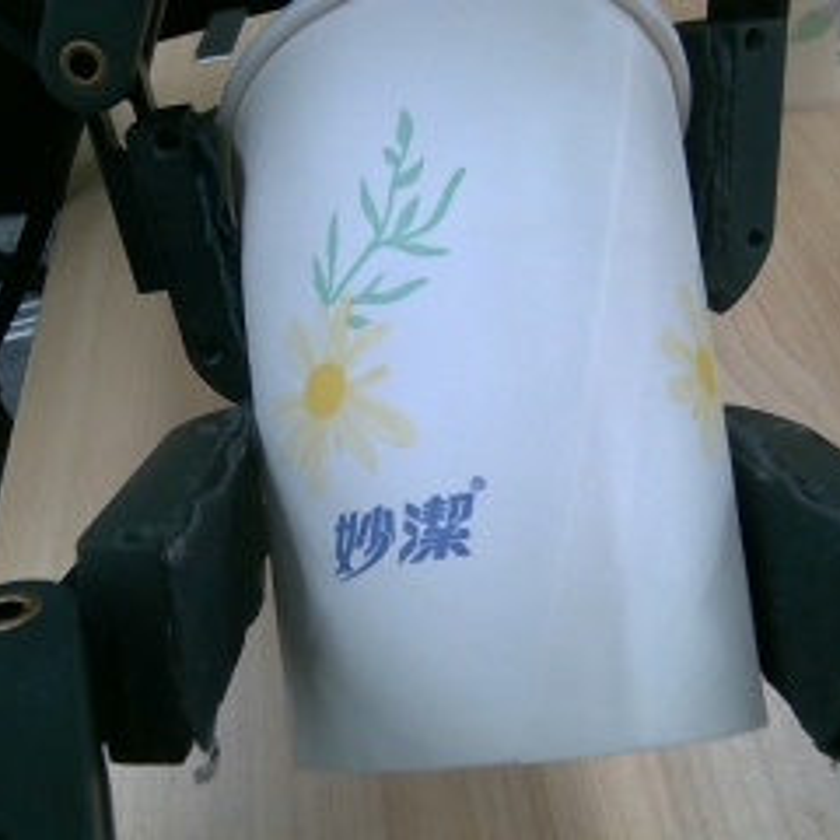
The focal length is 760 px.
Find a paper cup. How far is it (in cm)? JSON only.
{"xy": [512, 589], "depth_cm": 6.9}
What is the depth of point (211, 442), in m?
0.084
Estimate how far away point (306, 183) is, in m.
0.078
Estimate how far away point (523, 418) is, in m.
0.070
